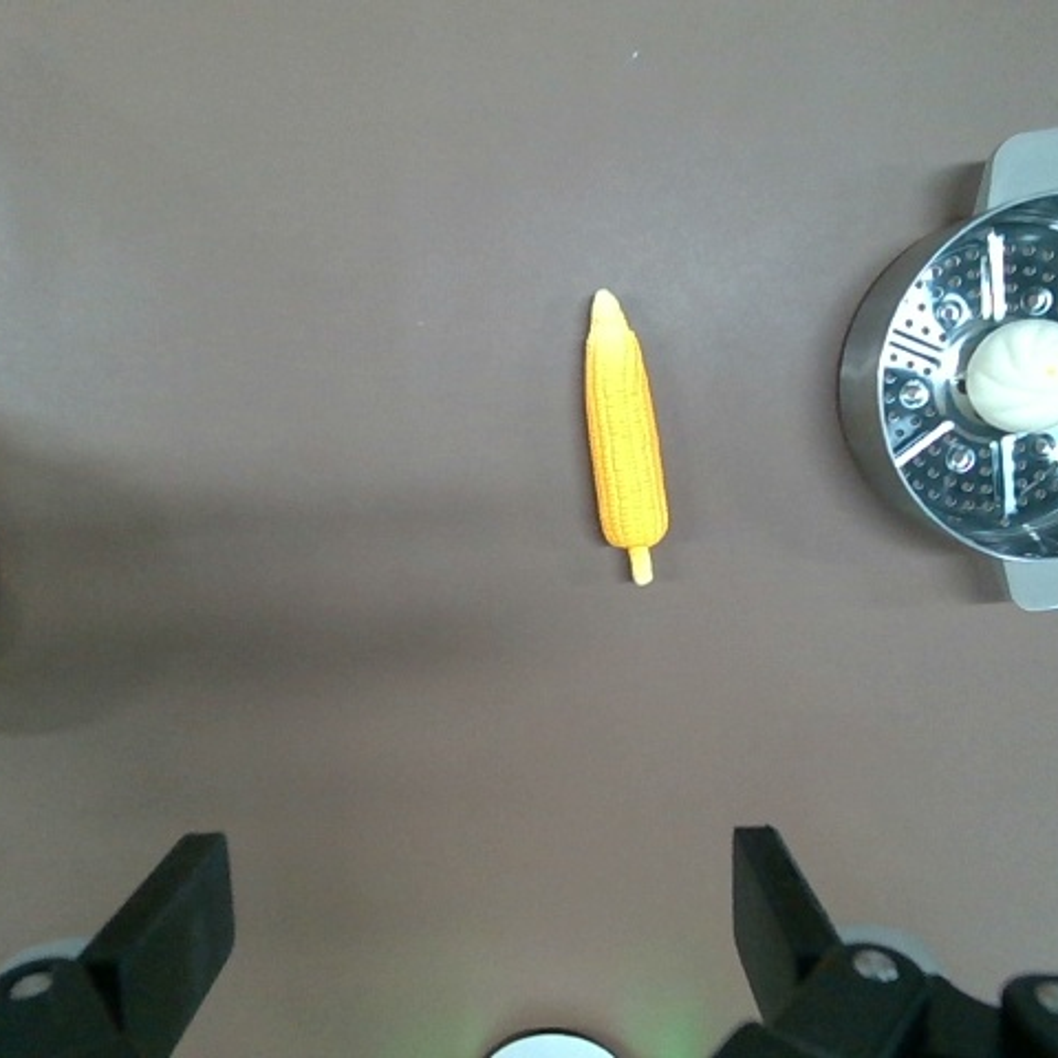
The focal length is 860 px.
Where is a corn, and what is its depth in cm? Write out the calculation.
Position in the image: (627, 457)
Endpoints: (605, 291), (642, 584)
Size in the image = √((642 − 605)² + (584 − 291)²) = 295 px
Physical size ≈ 21.1 cm
Depth = focal length × physical size / size in the image = 860 × 21.1 / 295 = 61.5 cm
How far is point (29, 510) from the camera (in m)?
0.642
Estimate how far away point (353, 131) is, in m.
0.589
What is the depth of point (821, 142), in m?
0.586
